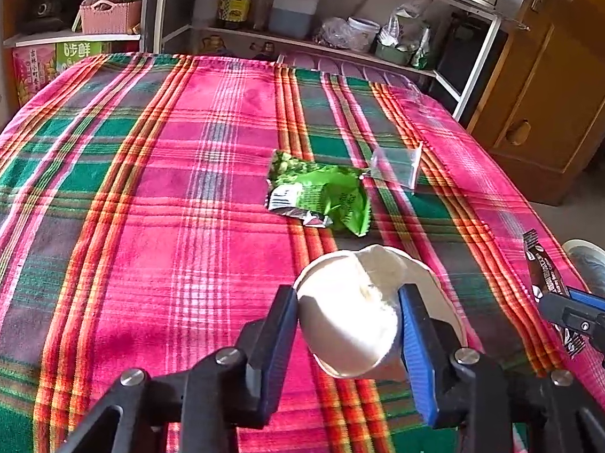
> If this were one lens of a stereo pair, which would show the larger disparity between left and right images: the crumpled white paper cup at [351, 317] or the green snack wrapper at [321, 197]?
the crumpled white paper cup
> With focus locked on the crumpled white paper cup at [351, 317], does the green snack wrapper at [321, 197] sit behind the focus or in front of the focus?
behind the focus
